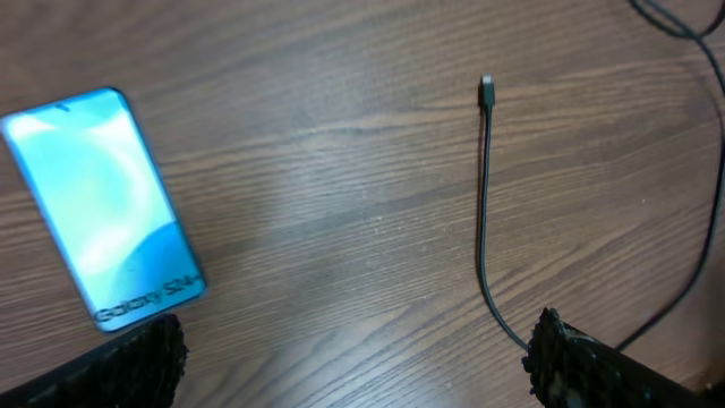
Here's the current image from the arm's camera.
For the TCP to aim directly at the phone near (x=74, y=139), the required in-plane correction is 19.1 cm left and 0.4 cm up.
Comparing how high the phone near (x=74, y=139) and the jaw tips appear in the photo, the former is higher.
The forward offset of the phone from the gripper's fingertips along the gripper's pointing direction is 16.4 cm.
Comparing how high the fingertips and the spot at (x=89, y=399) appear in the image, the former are higher.
